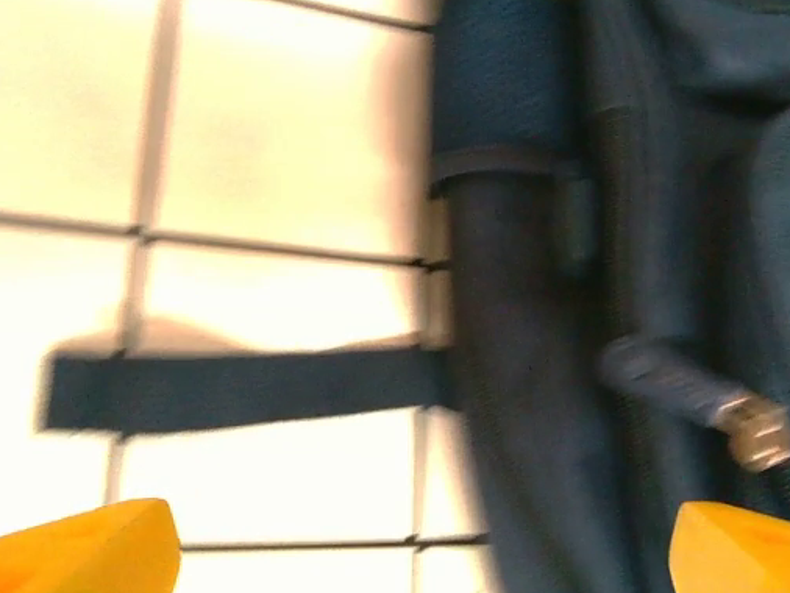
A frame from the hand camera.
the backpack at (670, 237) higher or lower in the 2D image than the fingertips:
higher
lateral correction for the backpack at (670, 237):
right
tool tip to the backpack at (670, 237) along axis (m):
0.087
